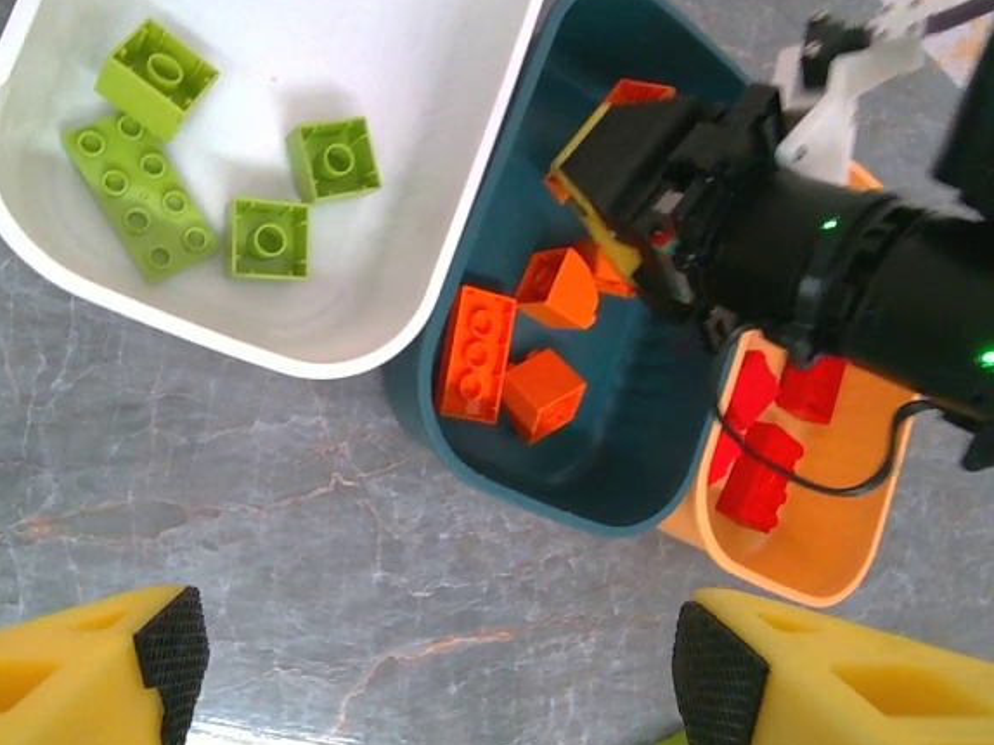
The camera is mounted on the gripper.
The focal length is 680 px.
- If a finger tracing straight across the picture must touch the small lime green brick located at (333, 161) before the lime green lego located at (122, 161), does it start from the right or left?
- Right
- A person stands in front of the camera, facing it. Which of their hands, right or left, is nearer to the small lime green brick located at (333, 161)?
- Right
